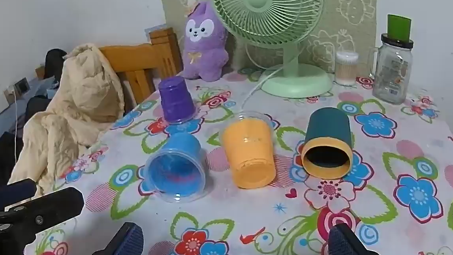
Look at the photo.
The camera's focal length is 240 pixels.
closer to camera: the dark teal cup at pixel (328, 144) or the purple cup at pixel (176, 100)? the dark teal cup
Which object has the greater depth, the small cotton-swab jar or the green desk fan? the small cotton-swab jar
Tell me: the orange cup at pixel (250, 151) or the blue cup at pixel (177, 167), which is nearer the camera? the orange cup
the orange cup at pixel (250, 151), width approx. 2.4 inches
Can you estimate how wide the purple cup at pixel (176, 100) actually is? approx. 2.4 inches
